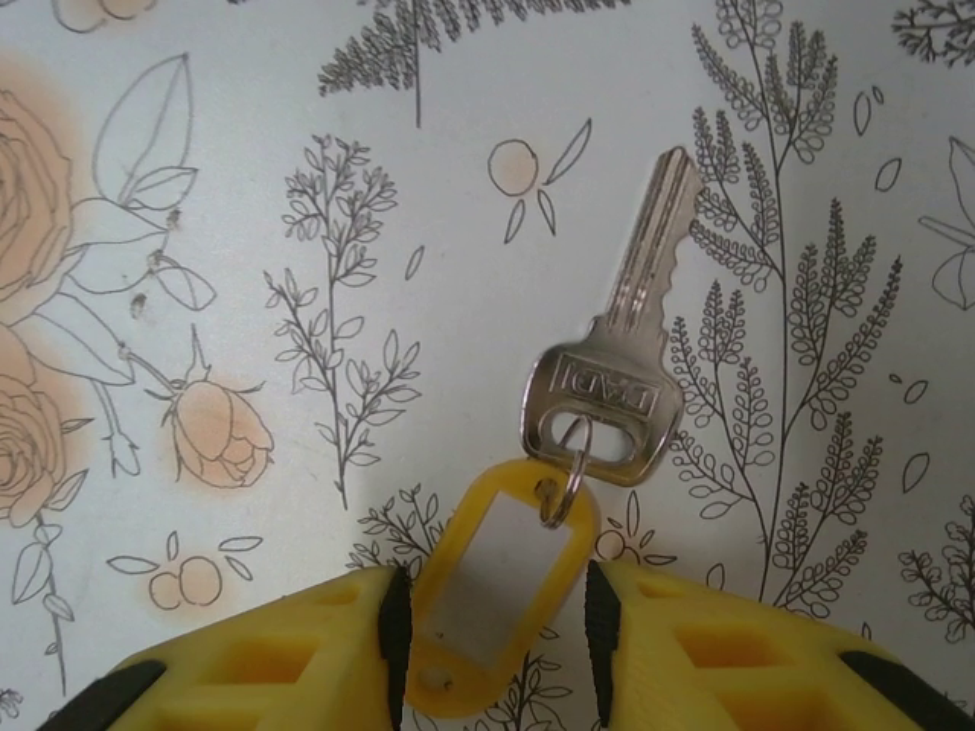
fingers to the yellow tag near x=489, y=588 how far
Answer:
Approx. 0.3 in.
